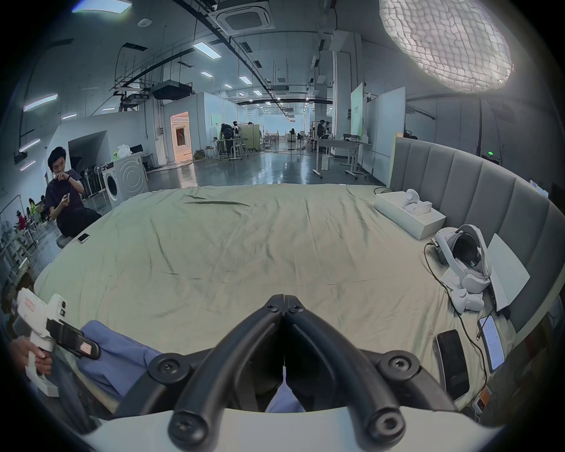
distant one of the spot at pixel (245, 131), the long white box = the spot at pixel (245, 131)
